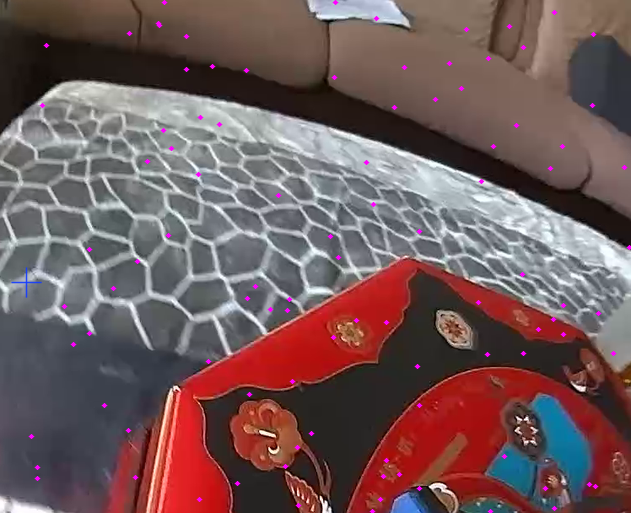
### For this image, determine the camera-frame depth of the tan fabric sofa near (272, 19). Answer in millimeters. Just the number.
920

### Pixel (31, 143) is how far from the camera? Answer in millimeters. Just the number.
350

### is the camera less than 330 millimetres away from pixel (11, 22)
No.

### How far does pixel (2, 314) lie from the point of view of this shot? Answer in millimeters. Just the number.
229

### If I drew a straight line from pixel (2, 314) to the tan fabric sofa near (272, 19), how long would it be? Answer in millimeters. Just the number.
845

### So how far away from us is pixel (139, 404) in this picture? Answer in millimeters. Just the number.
221

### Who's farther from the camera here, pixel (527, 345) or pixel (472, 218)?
pixel (472, 218)

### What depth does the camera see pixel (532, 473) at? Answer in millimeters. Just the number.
148

